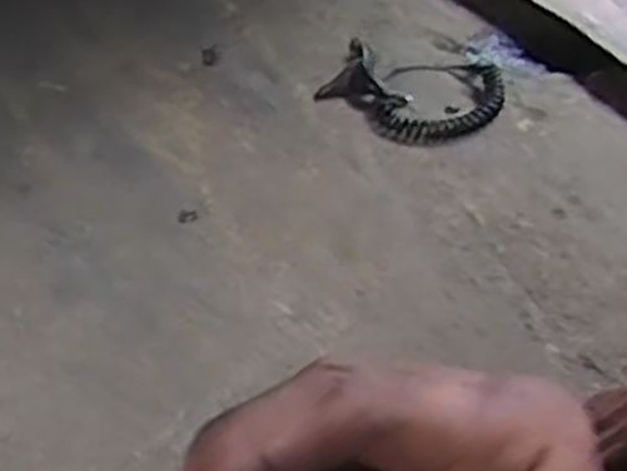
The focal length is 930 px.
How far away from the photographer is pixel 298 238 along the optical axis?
108.8cm

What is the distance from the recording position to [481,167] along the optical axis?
47.74 inches

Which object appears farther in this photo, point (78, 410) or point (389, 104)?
point (389, 104)

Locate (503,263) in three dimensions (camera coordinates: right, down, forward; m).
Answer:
(0.218, 0.033, 1.103)

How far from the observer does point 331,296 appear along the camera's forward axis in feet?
3.408

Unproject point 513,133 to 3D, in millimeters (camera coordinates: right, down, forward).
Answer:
(263, -135, 1278)

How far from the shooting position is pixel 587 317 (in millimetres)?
1075

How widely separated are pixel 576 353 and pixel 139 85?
642 millimetres

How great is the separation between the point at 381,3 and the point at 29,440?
84.9 centimetres

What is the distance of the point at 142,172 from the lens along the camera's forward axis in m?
1.123

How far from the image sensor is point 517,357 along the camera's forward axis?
1039mm

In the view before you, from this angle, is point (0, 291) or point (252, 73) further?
point (252, 73)

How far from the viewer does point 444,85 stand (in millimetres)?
1312

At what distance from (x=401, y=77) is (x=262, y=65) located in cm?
19.0

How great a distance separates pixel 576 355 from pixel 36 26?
0.829 metres

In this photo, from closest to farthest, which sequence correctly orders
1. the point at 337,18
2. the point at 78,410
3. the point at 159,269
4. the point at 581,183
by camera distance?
1. the point at 78,410
2. the point at 159,269
3. the point at 581,183
4. the point at 337,18

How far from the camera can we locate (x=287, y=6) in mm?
1399

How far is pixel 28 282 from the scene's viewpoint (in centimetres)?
100.5

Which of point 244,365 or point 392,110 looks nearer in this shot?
point 244,365

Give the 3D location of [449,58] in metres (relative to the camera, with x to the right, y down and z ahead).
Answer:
(0.191, -0.251, 1.365)

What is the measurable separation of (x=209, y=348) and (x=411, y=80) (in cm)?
51.2

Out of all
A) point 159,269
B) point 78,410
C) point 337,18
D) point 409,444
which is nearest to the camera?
point 409,444

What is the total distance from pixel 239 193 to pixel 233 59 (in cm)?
21.9
